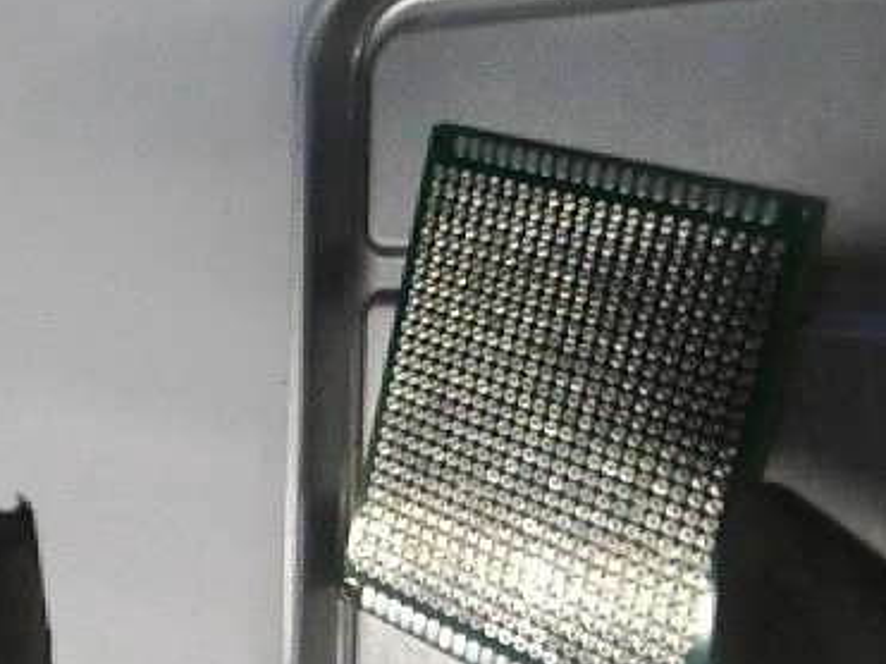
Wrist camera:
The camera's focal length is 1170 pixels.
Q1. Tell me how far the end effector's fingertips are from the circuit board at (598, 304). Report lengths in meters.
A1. ~0.067 metres

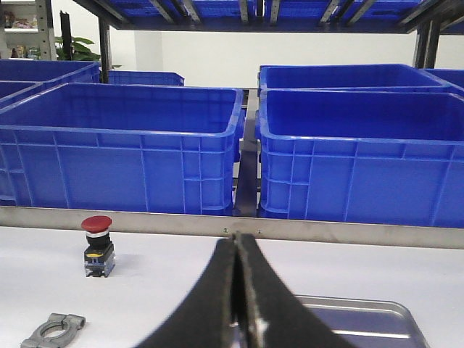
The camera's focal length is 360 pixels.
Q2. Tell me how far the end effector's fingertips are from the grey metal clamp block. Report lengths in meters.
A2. ~0.350 metres

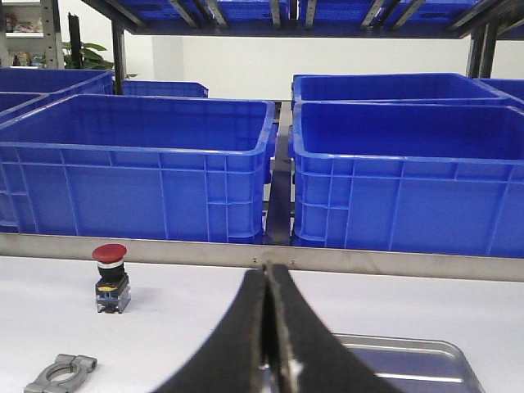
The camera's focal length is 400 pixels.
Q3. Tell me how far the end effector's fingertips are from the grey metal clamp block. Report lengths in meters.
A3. ~0.353 metres

